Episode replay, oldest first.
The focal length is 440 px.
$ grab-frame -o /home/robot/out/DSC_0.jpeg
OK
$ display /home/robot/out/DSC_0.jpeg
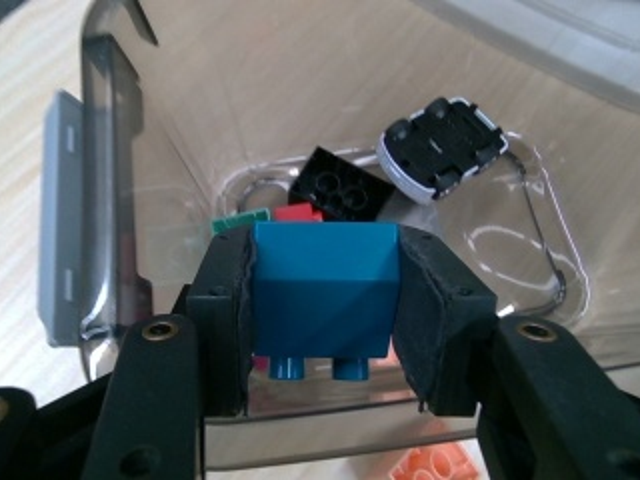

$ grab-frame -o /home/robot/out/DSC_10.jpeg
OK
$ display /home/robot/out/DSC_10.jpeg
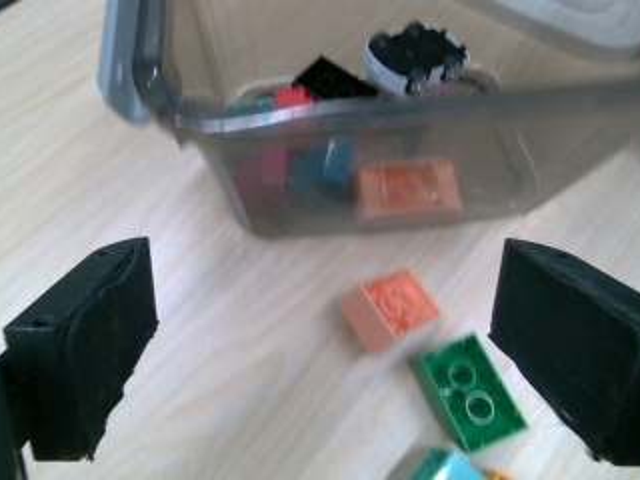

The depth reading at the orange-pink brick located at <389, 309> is 23 centimetres.
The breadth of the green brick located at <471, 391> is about 4 centimetres.
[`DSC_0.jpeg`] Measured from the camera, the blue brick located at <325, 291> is 10 centimetres away.
